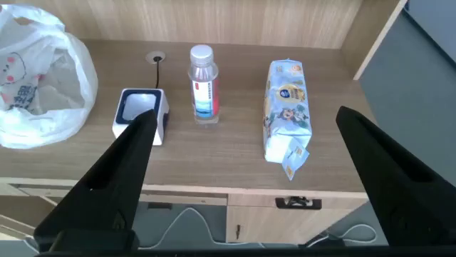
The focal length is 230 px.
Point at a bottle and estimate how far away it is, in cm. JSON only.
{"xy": [201, 85], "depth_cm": 42.9}
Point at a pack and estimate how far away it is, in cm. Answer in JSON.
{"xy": [286, 107], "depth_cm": 48.3}
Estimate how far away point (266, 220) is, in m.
0.785
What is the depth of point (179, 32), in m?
0.730
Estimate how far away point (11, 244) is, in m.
1.015
